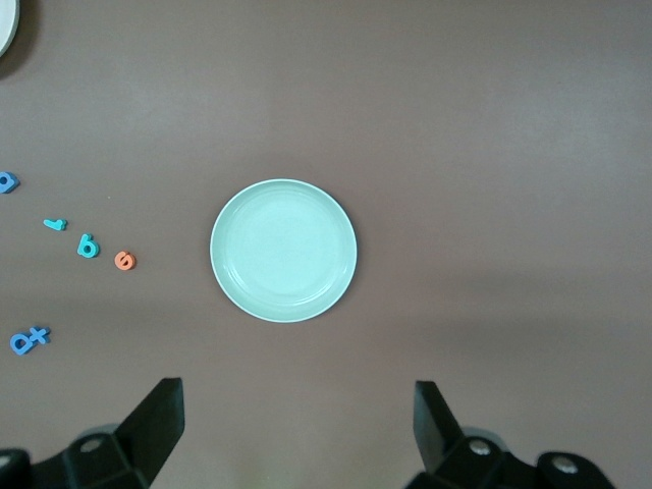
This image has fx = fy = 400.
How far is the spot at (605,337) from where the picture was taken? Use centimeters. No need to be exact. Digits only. 57
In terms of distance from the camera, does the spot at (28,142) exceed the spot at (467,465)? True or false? true
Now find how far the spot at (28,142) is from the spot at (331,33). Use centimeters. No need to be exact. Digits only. 44
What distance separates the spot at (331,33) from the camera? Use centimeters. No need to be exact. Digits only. 51
